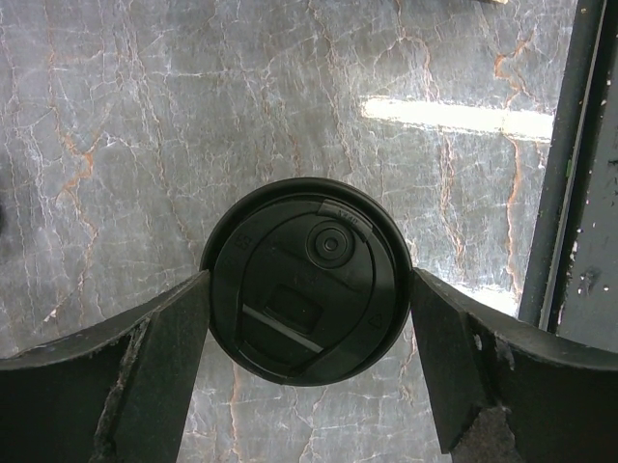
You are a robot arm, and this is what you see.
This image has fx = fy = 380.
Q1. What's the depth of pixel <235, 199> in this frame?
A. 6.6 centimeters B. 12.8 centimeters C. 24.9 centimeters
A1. C.

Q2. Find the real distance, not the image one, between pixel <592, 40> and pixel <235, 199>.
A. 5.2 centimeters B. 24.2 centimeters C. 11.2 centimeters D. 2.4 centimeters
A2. B.

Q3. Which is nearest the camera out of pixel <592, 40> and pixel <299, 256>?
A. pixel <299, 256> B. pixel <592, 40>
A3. A.

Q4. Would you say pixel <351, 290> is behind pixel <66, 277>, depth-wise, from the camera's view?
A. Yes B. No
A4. B.

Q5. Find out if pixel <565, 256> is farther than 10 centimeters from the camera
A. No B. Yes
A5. B.

